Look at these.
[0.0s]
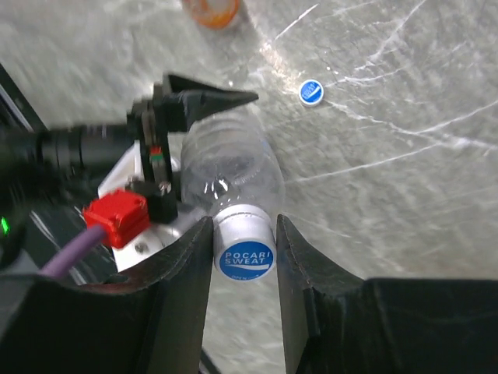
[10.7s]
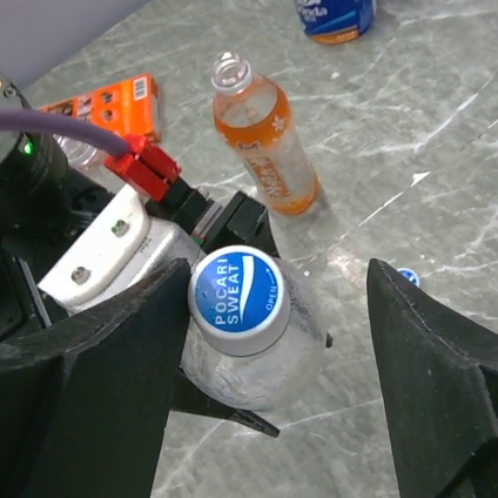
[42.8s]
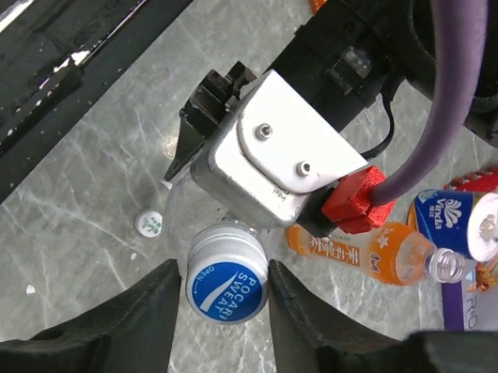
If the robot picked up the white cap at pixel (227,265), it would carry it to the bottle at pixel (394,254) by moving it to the right in the frame.
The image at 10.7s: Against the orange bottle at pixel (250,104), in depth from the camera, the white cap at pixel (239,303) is closer.
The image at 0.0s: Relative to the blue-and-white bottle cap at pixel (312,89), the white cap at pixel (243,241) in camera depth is closer.
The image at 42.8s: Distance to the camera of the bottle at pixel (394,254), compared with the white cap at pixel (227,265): farther.
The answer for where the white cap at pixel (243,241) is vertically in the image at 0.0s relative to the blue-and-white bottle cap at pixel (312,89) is down.
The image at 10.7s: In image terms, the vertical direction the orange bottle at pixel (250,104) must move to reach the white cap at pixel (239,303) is down.
